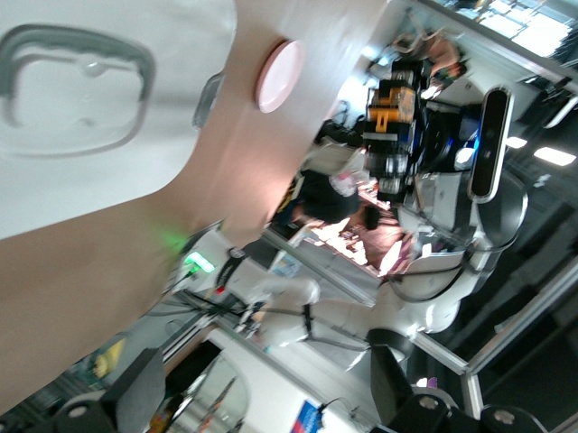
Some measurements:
[request] How far must the fingertips go to be at the box lid @ (81,189)?
[reply] Roughly 9.7 in
